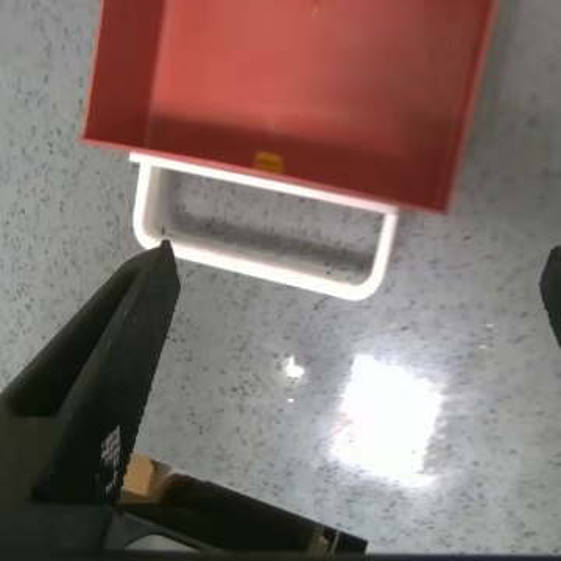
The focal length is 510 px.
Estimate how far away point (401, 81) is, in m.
0.290
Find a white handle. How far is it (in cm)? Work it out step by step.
Position in the image: (204, 251)
Edge pixels: (135, 200), (388, 256)
Apparent size = sqrt((388 - 135)**2 + (256 - 200)**2) = 259 px
Actual size ~ 14.9 cm
Distance from the camera = focal length * actual size / apparent size = 510 * 14.9 / 259 = 29.3 cm
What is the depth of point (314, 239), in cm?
31.5
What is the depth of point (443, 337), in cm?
30.6
